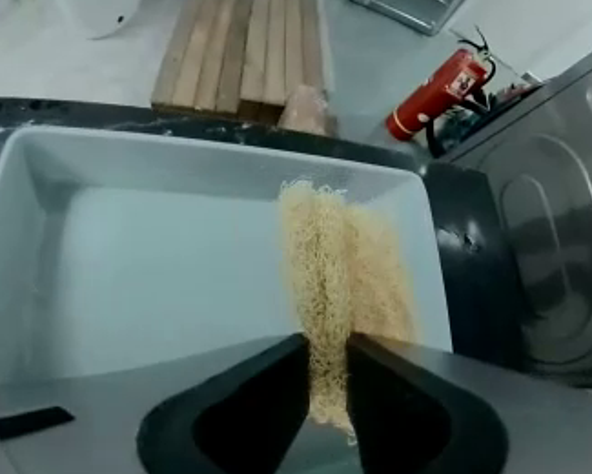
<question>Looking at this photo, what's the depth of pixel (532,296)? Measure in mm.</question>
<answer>383</answer>
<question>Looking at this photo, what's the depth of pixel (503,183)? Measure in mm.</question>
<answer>435</answer>
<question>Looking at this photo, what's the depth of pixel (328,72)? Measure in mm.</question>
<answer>1029</answer>
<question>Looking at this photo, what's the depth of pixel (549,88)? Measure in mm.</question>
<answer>316</answer>
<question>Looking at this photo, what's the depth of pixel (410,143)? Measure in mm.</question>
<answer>1022</answer>
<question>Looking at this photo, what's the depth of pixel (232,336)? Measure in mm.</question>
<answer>130</answer>
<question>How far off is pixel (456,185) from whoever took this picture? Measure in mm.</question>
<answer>215</answer>
